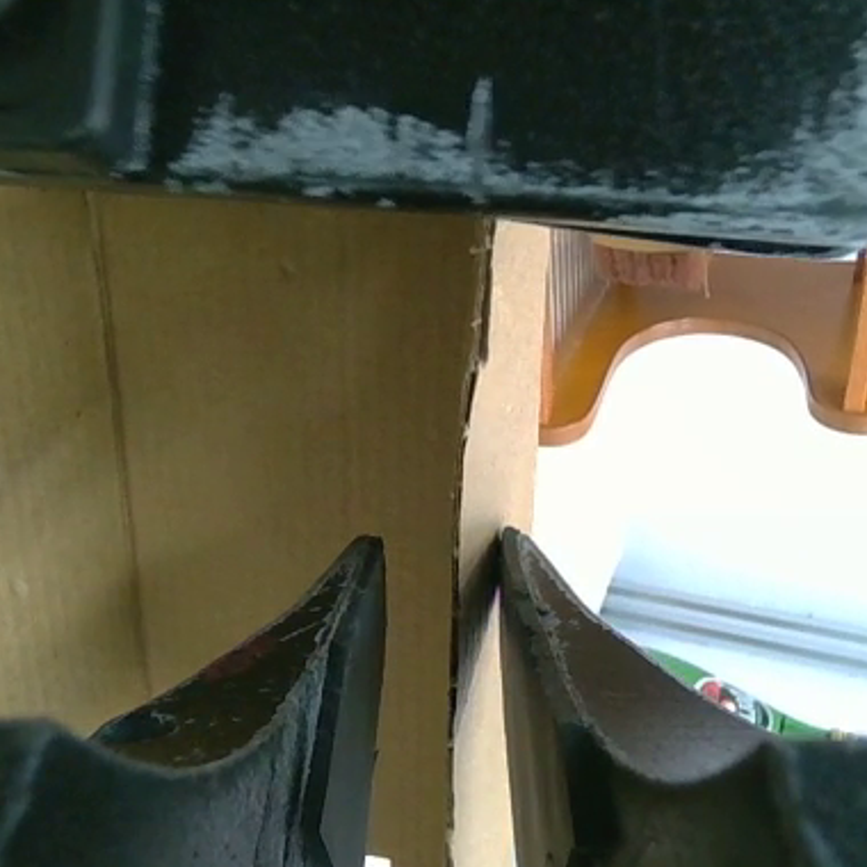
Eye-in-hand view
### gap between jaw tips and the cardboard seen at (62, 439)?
~7.9 cm.

